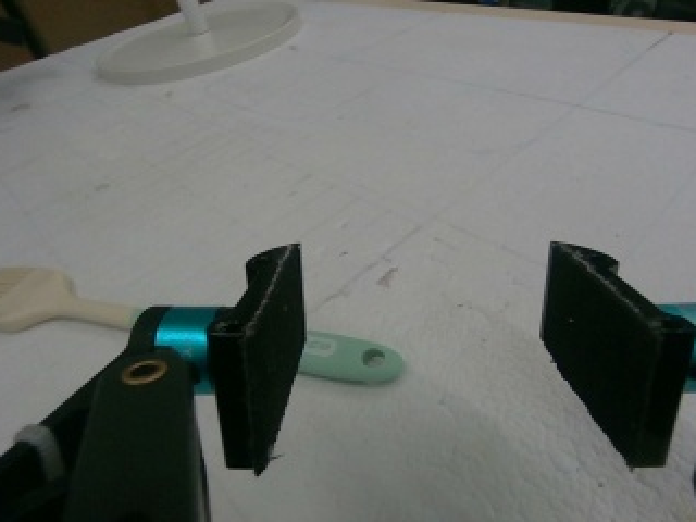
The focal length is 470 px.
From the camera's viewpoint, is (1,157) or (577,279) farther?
(1,157)

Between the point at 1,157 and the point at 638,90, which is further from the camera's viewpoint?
the point at 1,157

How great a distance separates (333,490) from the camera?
0.122 metres

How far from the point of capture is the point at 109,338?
0.609 ft

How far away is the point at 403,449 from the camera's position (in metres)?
0.127

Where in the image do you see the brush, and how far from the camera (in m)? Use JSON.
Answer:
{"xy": [344, 359], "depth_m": 0.148}

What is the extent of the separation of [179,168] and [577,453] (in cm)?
25.5

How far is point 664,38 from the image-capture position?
302 millimetres

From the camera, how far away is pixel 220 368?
6.7 centimetres

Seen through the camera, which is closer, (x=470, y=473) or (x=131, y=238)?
(x=470, y=473)

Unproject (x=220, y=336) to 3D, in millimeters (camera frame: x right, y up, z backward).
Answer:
(-17, -10, -67)

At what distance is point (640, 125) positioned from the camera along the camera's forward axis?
8.90 inches

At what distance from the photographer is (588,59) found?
298 millimetres

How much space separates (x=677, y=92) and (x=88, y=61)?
56.7 cm

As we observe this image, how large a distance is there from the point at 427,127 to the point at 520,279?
0.133 m

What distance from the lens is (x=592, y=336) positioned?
83mm

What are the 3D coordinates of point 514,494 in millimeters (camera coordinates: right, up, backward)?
(40, -57, -112)

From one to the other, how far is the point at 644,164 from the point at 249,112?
0.249 m
